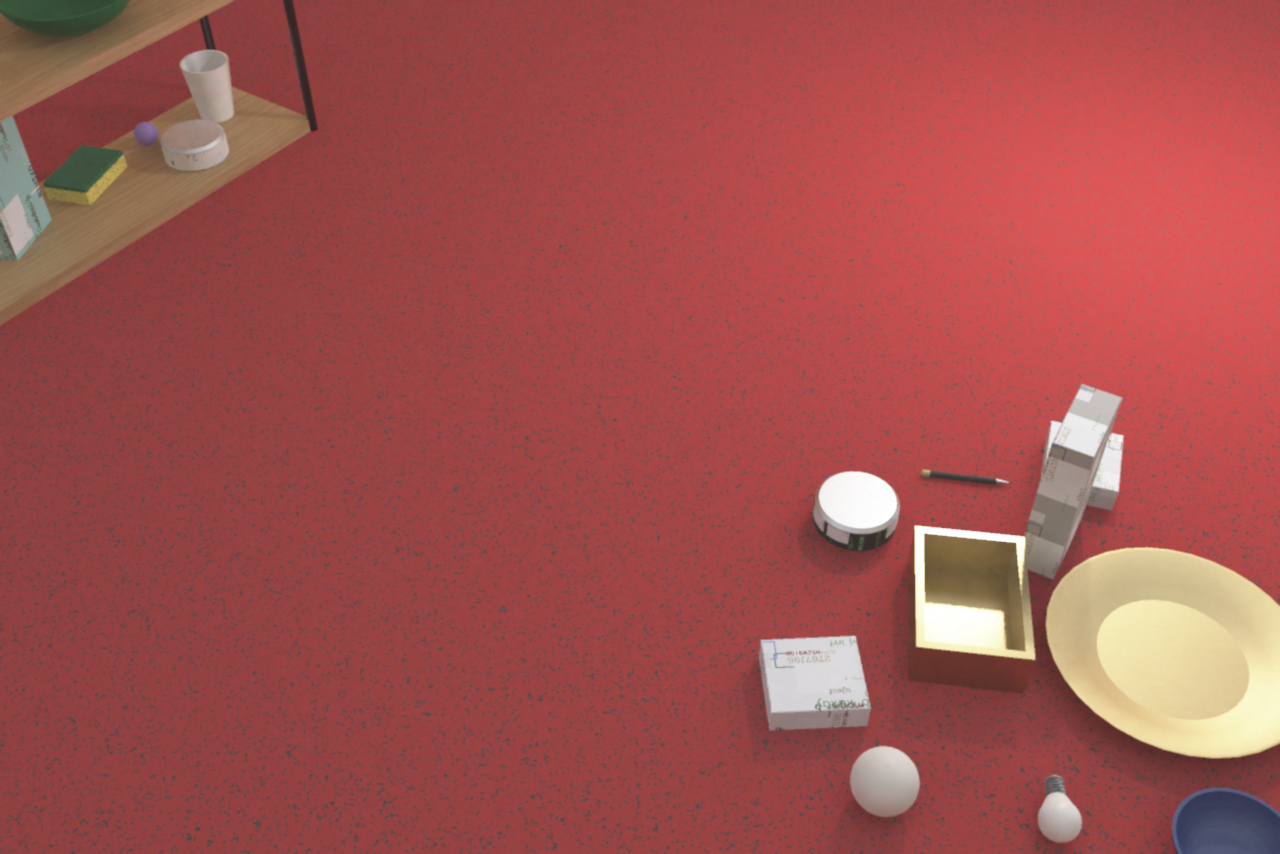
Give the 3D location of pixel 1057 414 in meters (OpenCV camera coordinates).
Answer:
(0.463, -0.014, 1.464)

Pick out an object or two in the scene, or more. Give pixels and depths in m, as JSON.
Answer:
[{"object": "can", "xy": [855, 511], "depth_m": 1.313}, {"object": "box", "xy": [813, 683], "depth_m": 1.173}]

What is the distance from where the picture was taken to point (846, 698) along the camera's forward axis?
1.162 metres

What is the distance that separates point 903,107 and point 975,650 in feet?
3.346

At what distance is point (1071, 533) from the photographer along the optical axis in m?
1.284

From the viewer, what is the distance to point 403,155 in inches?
72.76

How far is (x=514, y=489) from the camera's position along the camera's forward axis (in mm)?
1384

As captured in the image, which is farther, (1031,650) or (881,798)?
(1031,650)

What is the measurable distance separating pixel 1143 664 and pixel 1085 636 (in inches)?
2.19

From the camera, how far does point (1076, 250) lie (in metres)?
1.683

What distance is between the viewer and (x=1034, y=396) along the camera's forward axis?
4.873 ft

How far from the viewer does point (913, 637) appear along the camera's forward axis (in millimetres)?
1203

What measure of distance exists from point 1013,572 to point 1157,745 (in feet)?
0.675

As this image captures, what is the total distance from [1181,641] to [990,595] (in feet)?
0.580

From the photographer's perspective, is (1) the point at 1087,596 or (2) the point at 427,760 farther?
(1) the point at 1087,596

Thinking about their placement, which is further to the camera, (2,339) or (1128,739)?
(2,339)

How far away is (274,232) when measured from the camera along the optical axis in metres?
1.717

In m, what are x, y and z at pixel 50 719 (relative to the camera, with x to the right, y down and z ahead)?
(-0.528, 0.262, 1.182)
